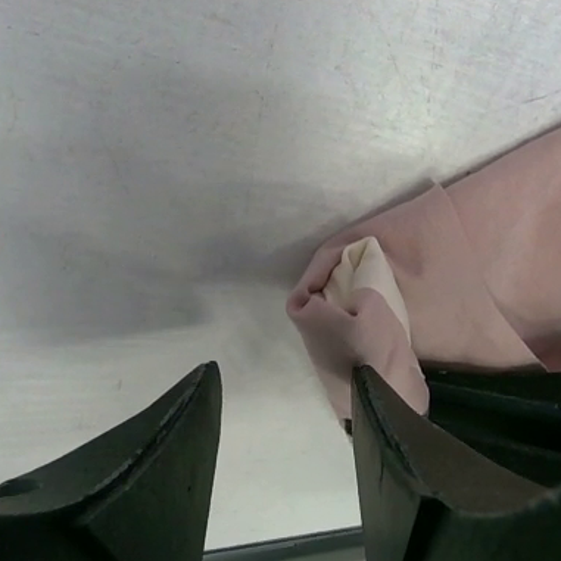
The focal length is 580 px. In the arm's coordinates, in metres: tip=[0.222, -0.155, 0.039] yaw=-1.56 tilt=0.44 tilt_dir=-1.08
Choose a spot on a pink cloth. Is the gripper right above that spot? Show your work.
Pink cloth: pixel (514, 261)
Going straight down, the gripper lands at: (254, 310)
Gap right in the picture ≈ 0.090 m
Gap up in the picture ≈ -0.003 m
Picture right, in the arm's axes = (cos(yaw), sin(yaw)) = (cos(-1.56), sin(-1.56)) = (0.011, -1.000)
Picture up, in the arm's axes = (-sin(yaw), cos(yaw)) = (1.000, 0.011)
Move = gap right × picture right + gap up × picture up = 0.090 × (0.011, -1.000) + (-0.003) × (1.000, 0.011) = (-0.002, -0.090) m
Target = tip + move = (0.222, -0.155) + (-0.002, -0.090) = (0.220, -0.245) m
Length of the move = √((-0.002)² + (-0.090)²) = 0.090 m
Lined up (within 0.02 m)? 0.090 ≥ 0.02, so no
